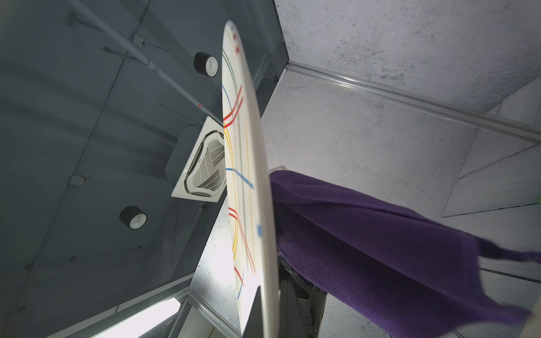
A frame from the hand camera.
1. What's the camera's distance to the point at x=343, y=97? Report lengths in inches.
27.5 inches from the camera.
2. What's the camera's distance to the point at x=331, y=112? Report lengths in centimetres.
Maybe 70.3 centimetres.
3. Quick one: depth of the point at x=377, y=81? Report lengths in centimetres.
63.7 centimetres or so.
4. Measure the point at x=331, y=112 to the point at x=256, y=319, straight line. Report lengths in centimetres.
73.3 centimetres or so.
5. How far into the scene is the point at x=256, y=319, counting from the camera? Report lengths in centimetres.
Close to 6.5 centimetres.
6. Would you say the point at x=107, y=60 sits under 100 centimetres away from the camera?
no
